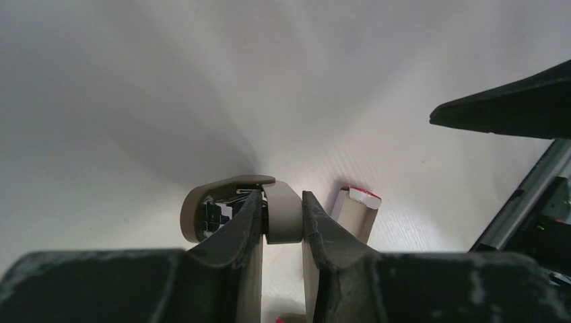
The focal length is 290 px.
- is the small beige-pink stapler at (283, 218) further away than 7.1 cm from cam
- yes
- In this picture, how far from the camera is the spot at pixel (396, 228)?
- 26.0 cm
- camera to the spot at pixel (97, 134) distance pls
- 14.4 cm
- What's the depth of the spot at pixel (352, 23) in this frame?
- 21.0 cm
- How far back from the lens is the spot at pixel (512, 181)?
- 35.4 cm
